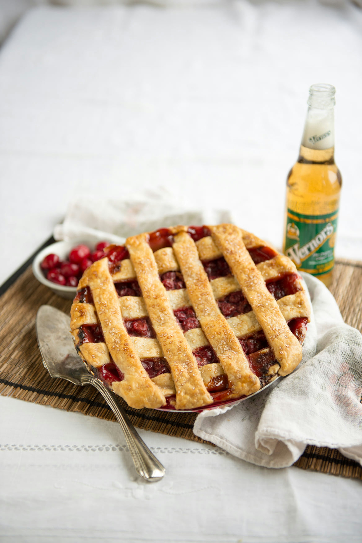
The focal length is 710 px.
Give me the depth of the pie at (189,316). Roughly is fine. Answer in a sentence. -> The pie at (189,316) appears at a camera distance of 0.72 metres.
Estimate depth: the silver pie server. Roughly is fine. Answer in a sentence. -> The silver pie server lies at roughly 0.72 metres from the camera.
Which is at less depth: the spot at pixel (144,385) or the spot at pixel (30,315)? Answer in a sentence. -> Out of the spot at pixel (144,385) and the spot at pixel (30,315), closest to the camera is the spot at pixel (144,385).
